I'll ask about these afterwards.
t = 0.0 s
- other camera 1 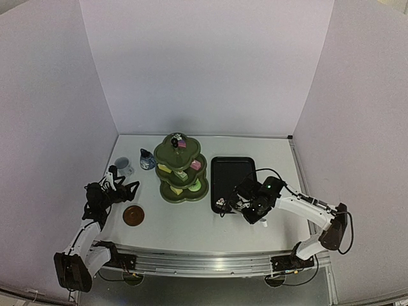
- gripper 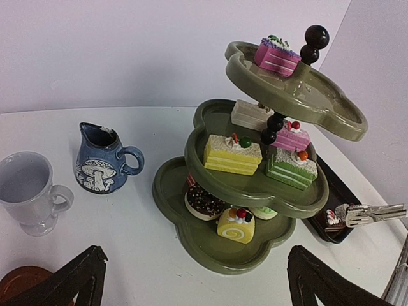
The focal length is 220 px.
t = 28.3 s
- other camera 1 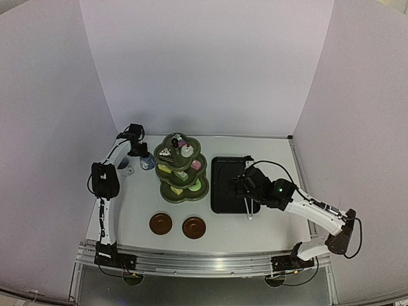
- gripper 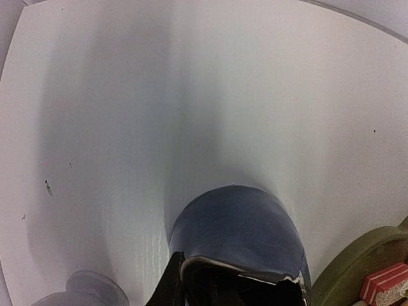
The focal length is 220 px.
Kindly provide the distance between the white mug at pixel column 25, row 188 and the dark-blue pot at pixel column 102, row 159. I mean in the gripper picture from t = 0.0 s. 0.125 meters
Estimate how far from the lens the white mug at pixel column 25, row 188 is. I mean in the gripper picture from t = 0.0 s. 0.234 meters
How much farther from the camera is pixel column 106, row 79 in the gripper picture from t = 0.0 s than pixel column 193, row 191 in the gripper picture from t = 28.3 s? 0.333 meters
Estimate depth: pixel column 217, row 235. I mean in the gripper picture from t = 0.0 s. 0.330 meters
